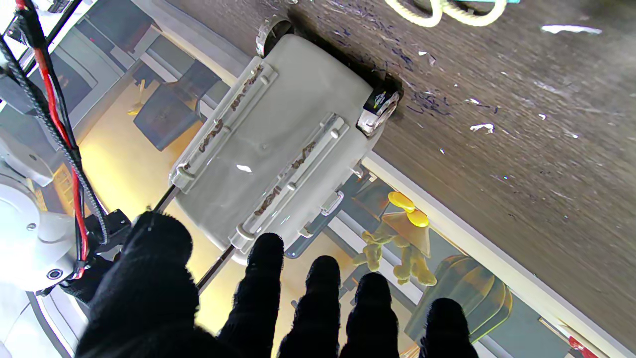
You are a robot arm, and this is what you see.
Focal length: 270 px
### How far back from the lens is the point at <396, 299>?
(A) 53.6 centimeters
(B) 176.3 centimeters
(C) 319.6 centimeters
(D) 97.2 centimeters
A

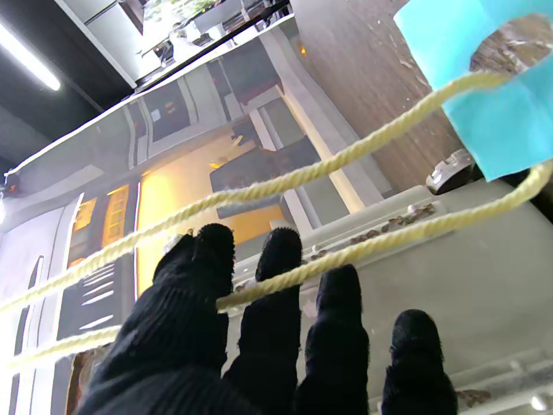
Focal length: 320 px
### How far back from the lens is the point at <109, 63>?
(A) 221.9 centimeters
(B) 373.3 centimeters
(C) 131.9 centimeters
B

